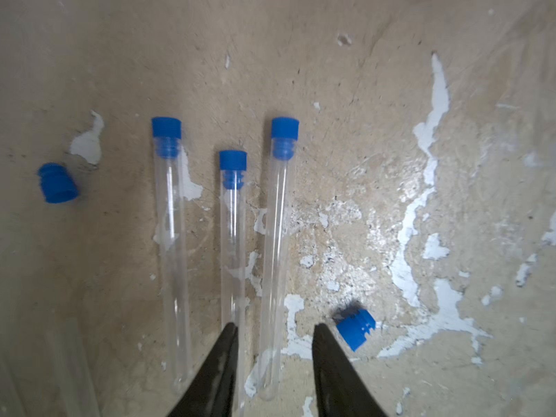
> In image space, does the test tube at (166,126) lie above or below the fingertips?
Above
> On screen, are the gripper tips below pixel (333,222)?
Yes
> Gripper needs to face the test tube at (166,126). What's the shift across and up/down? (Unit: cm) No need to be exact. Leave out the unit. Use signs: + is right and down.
(-6, -7)
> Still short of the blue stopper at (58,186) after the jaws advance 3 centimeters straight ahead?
Yes
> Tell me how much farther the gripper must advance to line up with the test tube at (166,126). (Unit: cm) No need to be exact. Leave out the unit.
8
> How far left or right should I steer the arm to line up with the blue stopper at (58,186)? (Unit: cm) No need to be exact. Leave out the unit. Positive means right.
-13
